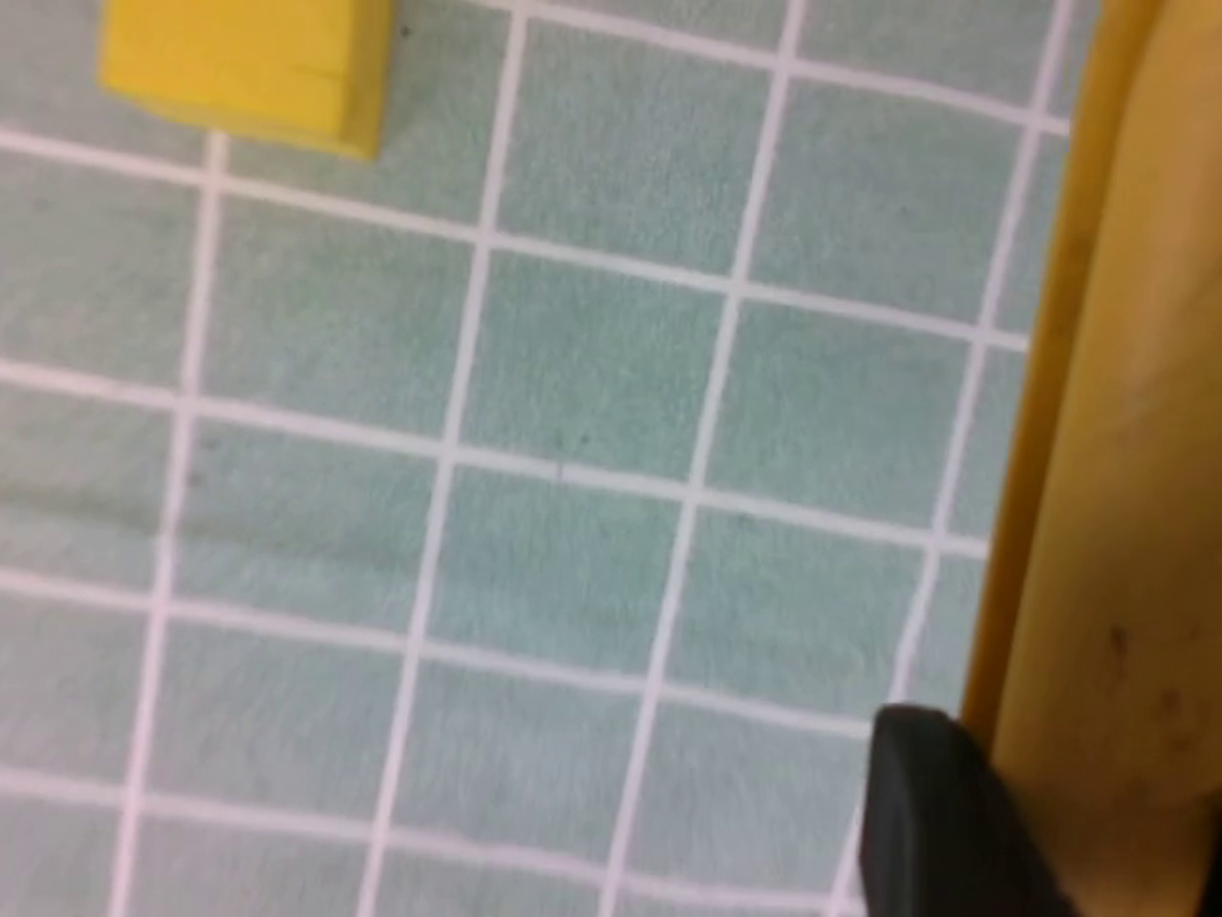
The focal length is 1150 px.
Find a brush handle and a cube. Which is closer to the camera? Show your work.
Brush handle: pixel (1125, 480), depth: about 10.4 cm
Cube: pixel (239, 69), depth: about 17.3 cm
Comparison: 10.4 < 17.3
Answer: brush handle
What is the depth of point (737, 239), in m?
0.220
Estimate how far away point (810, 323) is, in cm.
22.4
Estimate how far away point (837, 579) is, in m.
0.231
